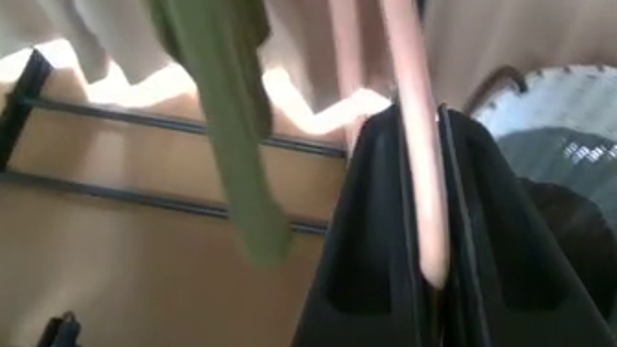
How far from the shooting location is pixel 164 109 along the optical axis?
3.883 feet

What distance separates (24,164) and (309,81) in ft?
1.796

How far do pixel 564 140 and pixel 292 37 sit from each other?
0.474 meters

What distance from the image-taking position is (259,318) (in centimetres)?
104.7

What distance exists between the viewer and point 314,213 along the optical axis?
110.9 centimetres

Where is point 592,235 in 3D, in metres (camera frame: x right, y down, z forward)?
(0.462, 0.103, 0.926)

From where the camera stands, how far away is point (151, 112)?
1.184 m

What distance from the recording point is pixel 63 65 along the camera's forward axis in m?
1.216

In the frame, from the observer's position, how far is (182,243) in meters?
1.099

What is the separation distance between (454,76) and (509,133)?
0.831 ft

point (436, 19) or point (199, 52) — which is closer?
point (199, 52)

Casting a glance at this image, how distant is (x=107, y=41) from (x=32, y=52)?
15.6 centimetres

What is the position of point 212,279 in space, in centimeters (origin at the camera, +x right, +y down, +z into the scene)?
(-16.4, 18.6, 107.4)

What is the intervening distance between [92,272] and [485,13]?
79.4cm

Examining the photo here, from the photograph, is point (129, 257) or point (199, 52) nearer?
point (199, 52)

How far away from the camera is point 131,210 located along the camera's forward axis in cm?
112.4

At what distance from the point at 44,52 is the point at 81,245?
0.387 meters

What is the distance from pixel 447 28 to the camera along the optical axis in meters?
0.947

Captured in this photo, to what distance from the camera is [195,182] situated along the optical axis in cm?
113.5

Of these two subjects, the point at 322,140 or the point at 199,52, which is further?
the point at 322,140

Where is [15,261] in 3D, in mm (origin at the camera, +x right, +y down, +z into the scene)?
(-503, 152, 1101)
